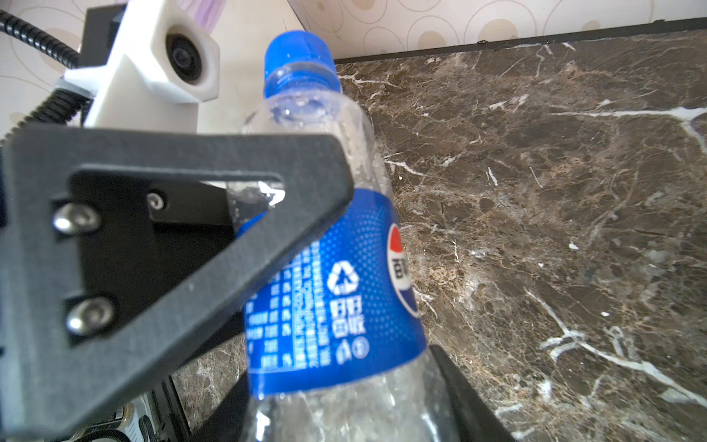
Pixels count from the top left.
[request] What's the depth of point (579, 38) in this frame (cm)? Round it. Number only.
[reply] 31
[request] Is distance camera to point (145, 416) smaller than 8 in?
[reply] no
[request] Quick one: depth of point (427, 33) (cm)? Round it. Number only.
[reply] 44
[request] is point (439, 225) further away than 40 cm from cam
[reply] no
